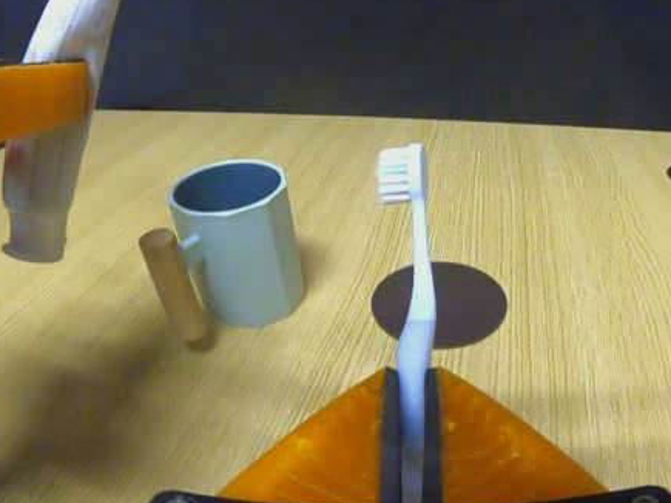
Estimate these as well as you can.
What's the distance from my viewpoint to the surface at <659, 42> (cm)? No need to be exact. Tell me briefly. About 42 centimeters.
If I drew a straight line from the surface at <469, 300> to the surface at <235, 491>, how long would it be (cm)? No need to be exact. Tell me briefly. That's roughly 25 centimeters.
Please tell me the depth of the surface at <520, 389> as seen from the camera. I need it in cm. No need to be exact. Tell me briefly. 25 centimeters or so.
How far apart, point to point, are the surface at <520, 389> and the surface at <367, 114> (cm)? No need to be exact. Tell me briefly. About 50 centimeters, straight-line.
